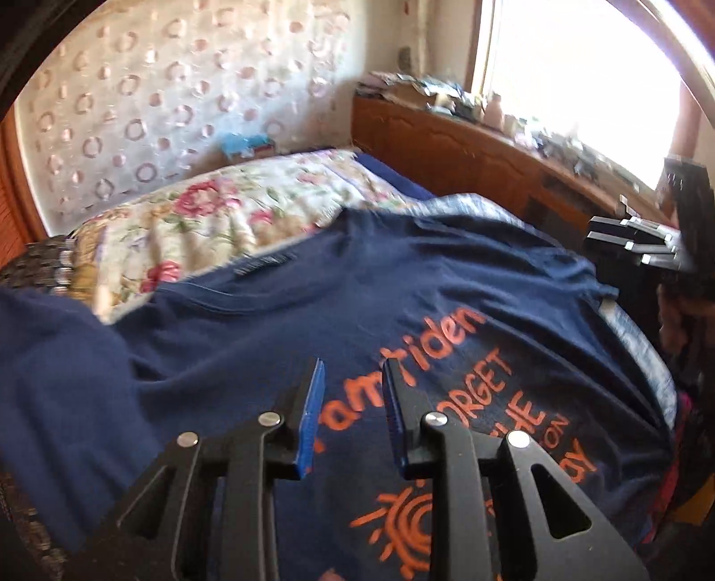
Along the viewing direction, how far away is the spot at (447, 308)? 217 millimeters from the camera.
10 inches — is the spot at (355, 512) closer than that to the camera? yes
